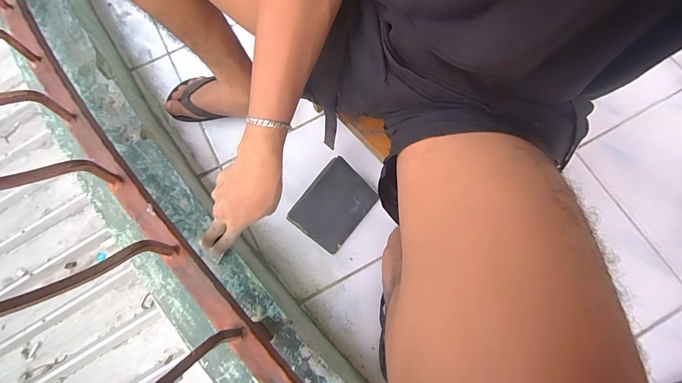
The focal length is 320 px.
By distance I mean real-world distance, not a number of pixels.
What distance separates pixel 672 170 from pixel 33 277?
2309mm

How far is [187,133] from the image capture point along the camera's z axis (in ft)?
2.095

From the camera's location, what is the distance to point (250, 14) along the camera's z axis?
14.27 inches

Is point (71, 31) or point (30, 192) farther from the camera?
point (30, 192)

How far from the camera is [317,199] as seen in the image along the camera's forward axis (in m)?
0.528

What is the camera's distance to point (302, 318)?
1.736 ft

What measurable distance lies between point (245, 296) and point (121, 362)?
1.437m

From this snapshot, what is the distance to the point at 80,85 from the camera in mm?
535

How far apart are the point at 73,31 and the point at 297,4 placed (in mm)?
525

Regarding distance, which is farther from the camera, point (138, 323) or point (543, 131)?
point (138, 323)

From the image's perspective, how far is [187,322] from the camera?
431mm

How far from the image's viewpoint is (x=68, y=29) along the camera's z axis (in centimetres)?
56.8

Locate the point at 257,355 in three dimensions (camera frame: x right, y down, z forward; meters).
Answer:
(-0.093, 0.182, 0.357)

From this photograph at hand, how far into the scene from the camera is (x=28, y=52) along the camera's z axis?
0.466 m

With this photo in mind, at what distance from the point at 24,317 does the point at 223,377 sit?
177.6 centimetres

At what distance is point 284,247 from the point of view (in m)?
0.571

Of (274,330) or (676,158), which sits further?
(676,158)

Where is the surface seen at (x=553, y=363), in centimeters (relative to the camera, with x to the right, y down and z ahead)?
(8.2, 6.6, 12.3)

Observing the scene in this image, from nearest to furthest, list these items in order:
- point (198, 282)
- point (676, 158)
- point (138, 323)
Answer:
point (198, 282) → point (676, 158) → point (138, 323)

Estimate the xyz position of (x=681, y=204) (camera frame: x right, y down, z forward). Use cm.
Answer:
(60.3, 2.3, 56.9)

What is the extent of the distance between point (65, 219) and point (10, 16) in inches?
58.53

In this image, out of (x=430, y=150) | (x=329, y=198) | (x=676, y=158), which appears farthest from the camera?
(x=676, y=158)

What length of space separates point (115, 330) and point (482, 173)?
1.828m
